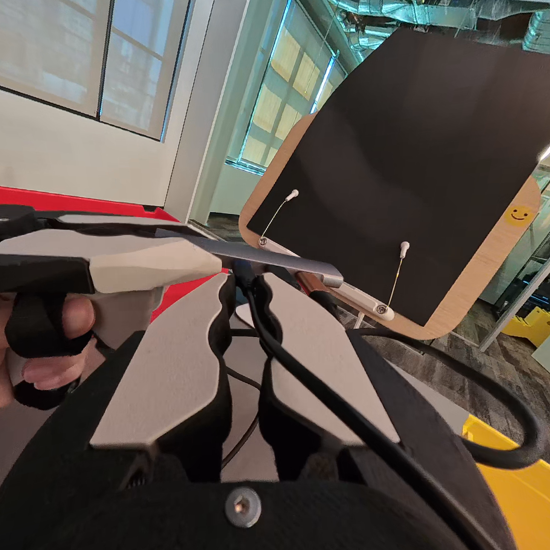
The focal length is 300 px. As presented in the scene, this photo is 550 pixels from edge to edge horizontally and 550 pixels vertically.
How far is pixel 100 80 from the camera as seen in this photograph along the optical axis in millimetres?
2612

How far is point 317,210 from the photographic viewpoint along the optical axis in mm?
458

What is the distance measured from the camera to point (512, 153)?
409 mm

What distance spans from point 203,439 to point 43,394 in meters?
0.160

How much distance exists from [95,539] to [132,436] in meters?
0.020

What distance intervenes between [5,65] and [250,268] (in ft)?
10.048

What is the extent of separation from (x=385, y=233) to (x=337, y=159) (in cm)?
13.8

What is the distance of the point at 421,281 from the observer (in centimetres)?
39.3

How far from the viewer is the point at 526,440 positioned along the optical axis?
8.6cm

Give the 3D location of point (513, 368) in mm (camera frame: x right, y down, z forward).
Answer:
(2463, 997, 3351)

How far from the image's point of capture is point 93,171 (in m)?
2.796

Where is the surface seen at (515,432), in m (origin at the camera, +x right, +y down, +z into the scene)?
(1.556, 1.041, 2.069)

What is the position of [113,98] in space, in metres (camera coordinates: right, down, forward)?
(-1.487, -1.598, 2.757)

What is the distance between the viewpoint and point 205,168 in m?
3.690

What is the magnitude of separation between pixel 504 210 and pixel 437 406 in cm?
31.7

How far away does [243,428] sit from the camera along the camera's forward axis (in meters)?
0.306

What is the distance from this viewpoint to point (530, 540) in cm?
28.6
